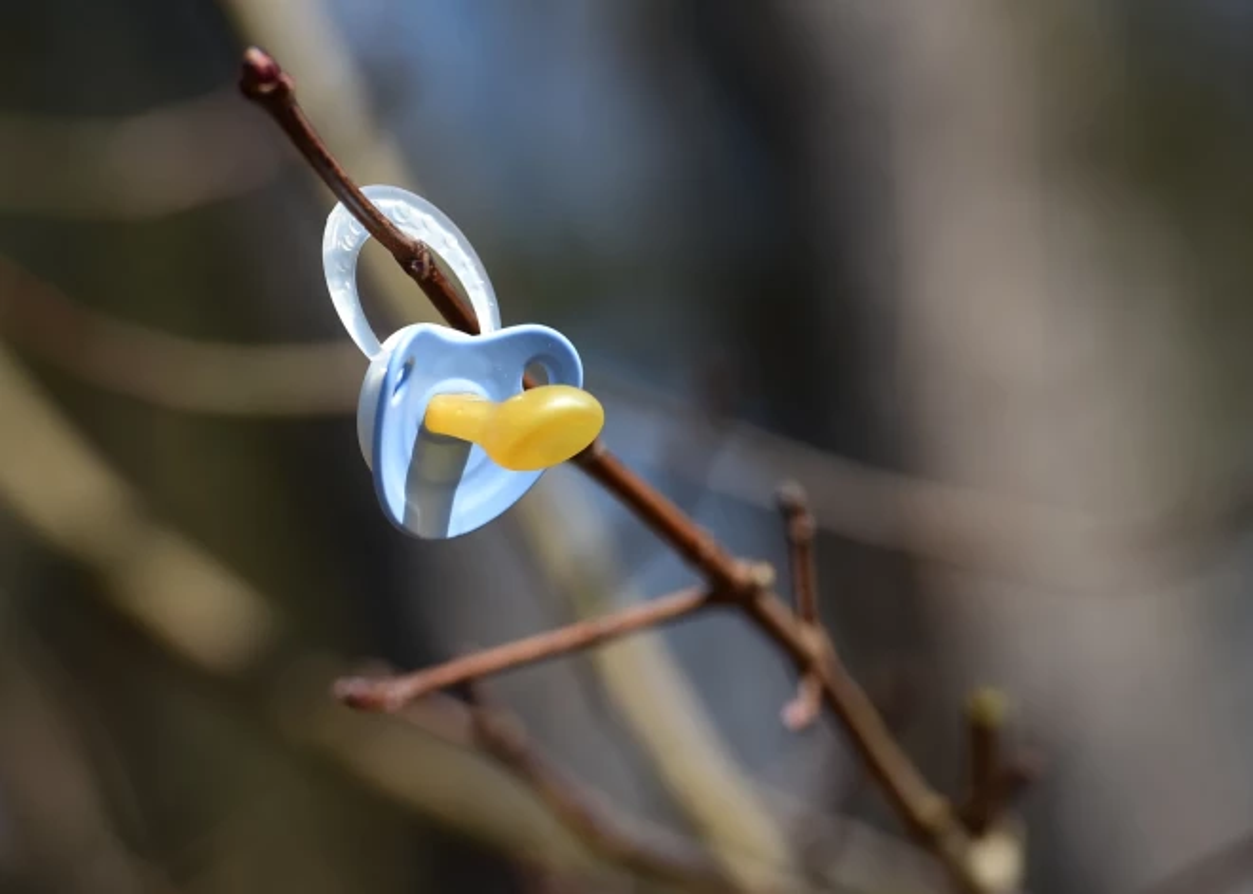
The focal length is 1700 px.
**Sanity check: how long is the tree branch near (x=517, y=651) really? Round it. Answer in a sentence.**
It comes to about 9 cm.

**Sanity check: how long is the pacifier really? Round it. Answer in a sentence.**
It comes to about 6 cm.

**Any idea how wide the pacifier is? Round it. Answer in a sentence.**
It measures about 4 cm.

**Can I get the width of the blue pacifier shield? Round it. Tell me briefly.**
4 cm, roughly.

**Looking at the white plastic ring handle, how wide is it? Round it. Answer in a sentence.**
I'd say 3 cm.

